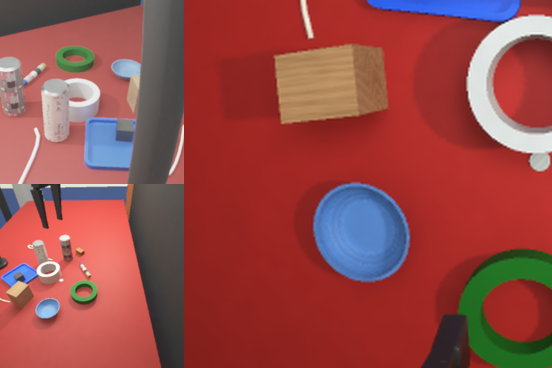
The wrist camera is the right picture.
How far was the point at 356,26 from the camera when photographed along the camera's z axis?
1.518 feet

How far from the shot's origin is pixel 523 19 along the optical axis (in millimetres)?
369

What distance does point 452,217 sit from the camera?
46.9 centimetres

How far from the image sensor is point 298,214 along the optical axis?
52.0cm

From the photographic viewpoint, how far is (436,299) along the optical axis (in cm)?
49.1

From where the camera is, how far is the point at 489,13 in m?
0.410

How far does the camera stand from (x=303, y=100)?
41.1 cm

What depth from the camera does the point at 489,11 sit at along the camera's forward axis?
0.418 meters

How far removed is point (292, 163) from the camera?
0.511 metres
